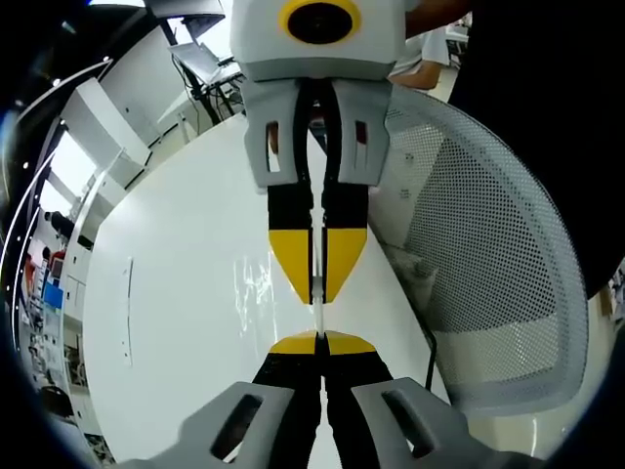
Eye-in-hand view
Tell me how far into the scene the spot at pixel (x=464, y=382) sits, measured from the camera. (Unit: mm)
158 mm
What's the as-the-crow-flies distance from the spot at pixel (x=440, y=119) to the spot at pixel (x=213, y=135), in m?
0.680 m
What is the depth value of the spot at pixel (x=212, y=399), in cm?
20.7 cm
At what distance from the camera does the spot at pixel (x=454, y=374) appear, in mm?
176 mm
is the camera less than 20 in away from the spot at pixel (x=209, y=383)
Yes
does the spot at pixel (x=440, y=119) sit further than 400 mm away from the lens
No
